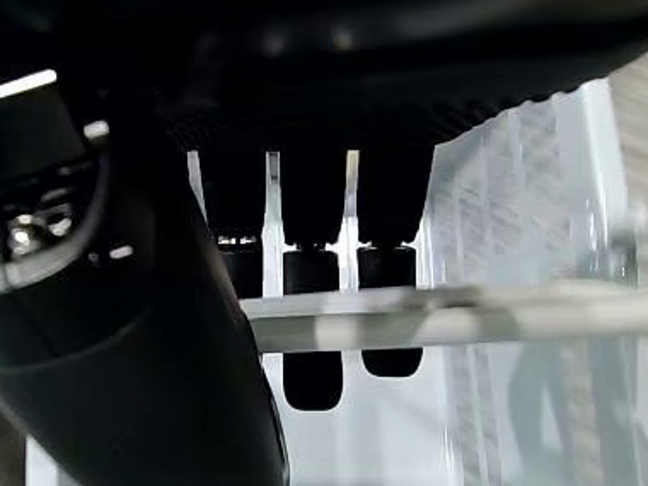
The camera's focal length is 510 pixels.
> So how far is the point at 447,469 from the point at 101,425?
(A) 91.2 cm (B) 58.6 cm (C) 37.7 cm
C
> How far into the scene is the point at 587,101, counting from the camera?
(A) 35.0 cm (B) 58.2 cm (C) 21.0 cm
C
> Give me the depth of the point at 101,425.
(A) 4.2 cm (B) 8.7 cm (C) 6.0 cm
C
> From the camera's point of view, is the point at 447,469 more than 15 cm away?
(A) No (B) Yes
B
